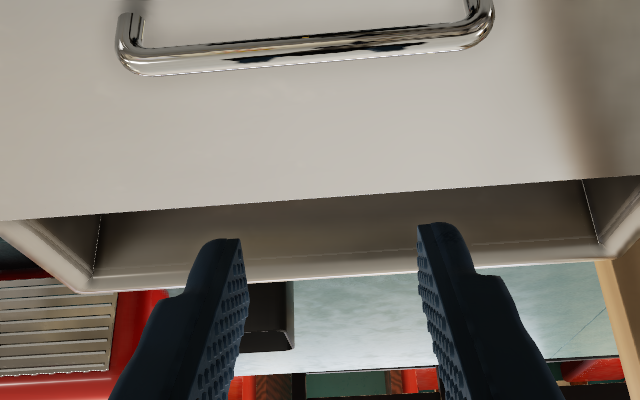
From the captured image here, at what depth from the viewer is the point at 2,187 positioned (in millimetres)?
261

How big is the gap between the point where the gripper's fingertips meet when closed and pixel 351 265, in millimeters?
218

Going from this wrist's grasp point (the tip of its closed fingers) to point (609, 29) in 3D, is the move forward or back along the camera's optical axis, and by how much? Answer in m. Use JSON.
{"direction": "forward", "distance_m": 0.026}

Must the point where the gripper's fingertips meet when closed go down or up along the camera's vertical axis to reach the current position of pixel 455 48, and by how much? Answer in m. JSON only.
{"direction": "up", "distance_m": 0.058}

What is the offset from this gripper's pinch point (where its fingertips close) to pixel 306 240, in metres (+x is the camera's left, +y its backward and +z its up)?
(0.012, -0.223, -0.009)

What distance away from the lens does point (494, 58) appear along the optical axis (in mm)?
199

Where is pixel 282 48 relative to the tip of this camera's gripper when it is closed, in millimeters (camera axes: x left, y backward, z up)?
(13, -2, 58)

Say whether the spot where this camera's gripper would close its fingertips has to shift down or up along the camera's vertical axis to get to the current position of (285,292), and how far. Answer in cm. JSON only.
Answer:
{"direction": "down", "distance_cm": 7.2}

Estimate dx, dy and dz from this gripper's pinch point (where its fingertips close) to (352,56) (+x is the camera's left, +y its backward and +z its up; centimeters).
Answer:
(-0.6, -0.3, 5.6)

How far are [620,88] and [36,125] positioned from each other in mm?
211

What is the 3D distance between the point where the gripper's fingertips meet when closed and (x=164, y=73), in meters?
0.070

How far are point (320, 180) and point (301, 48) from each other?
10.7 centimetres

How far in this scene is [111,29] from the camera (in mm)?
181

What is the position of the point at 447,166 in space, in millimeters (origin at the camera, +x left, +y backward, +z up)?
(-54, -260, 14)

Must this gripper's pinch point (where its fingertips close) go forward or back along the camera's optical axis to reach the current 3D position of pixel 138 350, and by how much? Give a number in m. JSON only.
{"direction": "back", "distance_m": 0.047}

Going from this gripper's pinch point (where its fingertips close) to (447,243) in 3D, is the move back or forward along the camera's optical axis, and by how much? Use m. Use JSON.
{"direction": "back", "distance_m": 0.019}

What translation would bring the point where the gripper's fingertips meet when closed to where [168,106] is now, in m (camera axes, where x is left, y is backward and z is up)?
(0.057, -0.052, 0.050)

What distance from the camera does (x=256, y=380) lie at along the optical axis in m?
3.537

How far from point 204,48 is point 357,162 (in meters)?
0.103

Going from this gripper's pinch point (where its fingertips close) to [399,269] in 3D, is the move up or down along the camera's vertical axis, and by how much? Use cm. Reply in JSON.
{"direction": "down", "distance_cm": 2.6}
